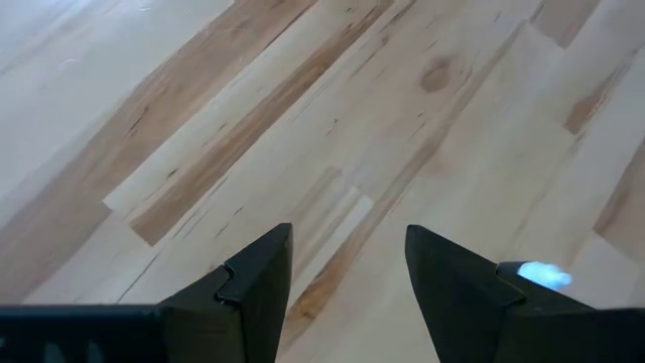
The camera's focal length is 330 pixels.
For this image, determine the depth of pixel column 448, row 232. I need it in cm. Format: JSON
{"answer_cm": 22.3}
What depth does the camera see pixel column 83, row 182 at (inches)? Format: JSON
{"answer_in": 8.2}
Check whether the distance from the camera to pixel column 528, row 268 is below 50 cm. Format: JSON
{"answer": true}
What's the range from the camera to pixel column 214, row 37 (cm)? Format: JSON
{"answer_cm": 23.9}
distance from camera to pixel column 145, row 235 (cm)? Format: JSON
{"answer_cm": 20.4}
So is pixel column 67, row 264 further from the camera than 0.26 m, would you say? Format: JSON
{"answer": false}
